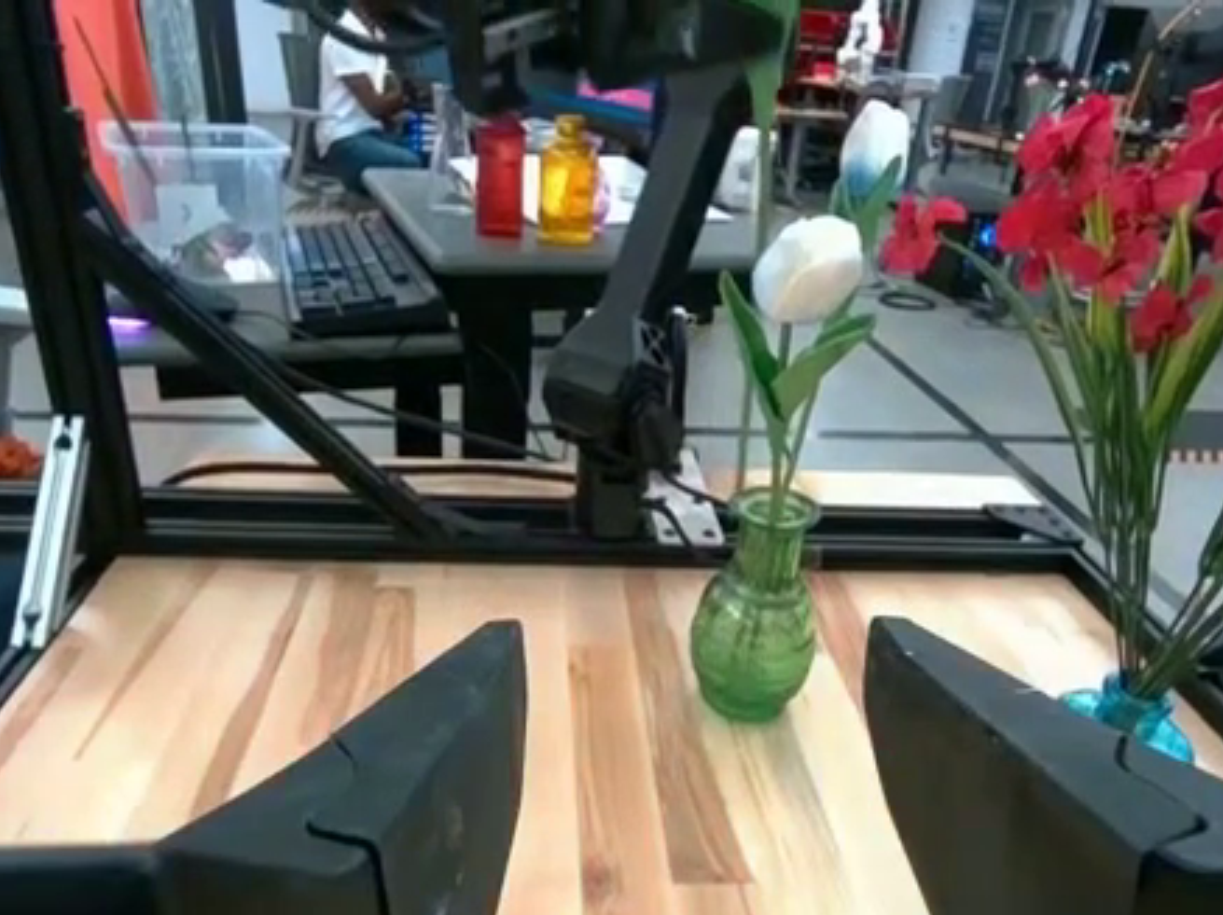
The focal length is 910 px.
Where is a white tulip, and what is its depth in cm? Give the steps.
Pixel: (807, 267)
Edges: (764, 314), (851, 227)
Size in the image = √((851 - 764)² + (314 - 227)²) = 123 px
Real size ≈ 4.5 cm
Distance = focal length · real size / size in the image = 910 · 4.5 / 123 = 33.3 cm
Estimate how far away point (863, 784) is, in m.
0.503
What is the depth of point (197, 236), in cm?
99.0
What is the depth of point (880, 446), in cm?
310.9
